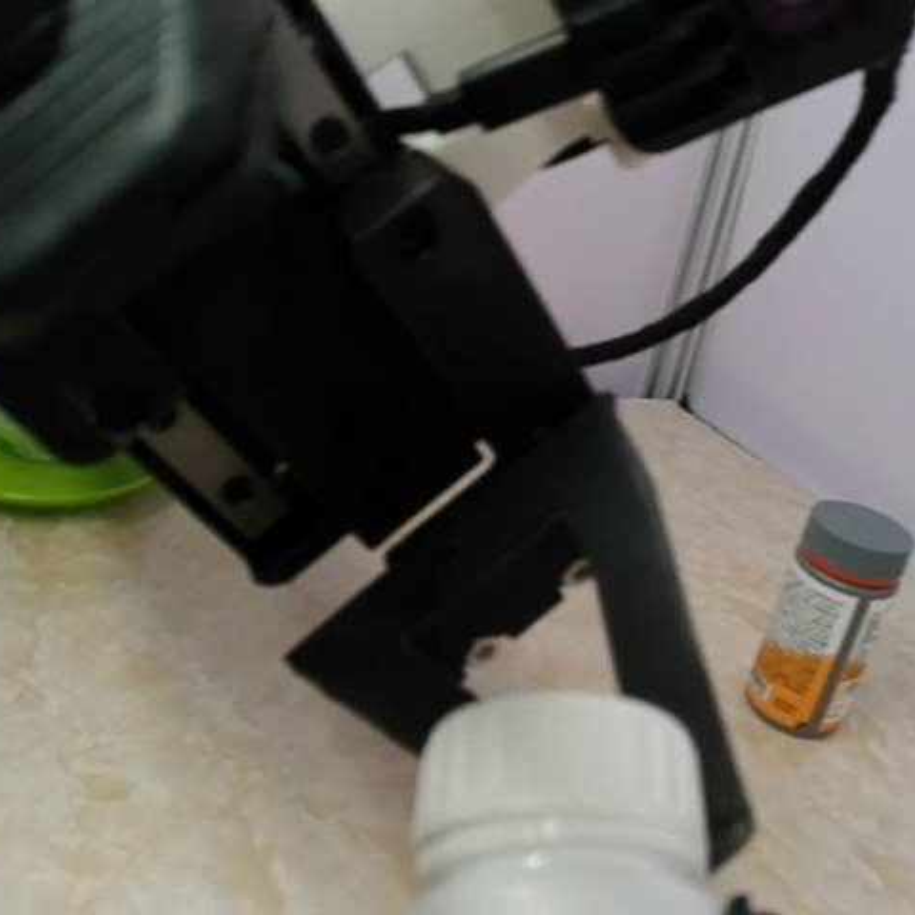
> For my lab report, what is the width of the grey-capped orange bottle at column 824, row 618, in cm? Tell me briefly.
Around 5.2 centimeters, I'd say.
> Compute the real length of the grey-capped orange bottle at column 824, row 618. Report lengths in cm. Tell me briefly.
Somewhere around 11.9 centimeters.
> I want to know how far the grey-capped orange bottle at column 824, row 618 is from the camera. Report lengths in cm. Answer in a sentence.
The grey-capped orange bottle at column 824, row 618 sits about 43.7 centimeters away.
